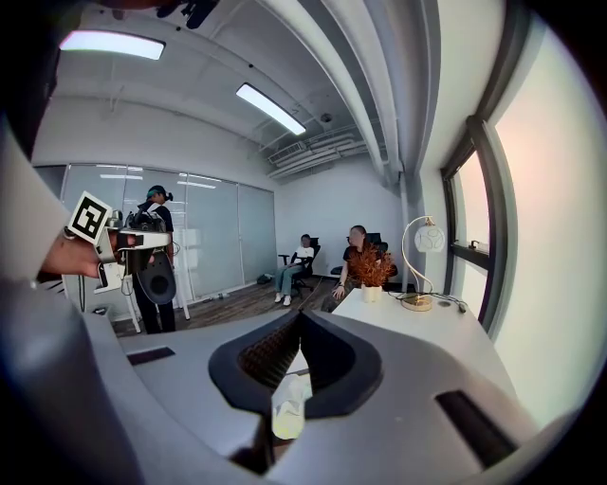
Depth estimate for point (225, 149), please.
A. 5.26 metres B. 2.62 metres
B. 2.62 metres
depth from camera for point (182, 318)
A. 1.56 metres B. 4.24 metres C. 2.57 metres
A. 1.56 metres
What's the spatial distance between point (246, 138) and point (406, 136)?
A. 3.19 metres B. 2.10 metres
A. 3.19 metres
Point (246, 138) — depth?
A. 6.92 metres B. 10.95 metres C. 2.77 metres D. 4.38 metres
C. 2.77 metres
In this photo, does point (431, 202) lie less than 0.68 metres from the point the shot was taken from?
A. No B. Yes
A. No
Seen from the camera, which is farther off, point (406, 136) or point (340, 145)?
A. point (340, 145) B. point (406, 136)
A. point (340, 145)
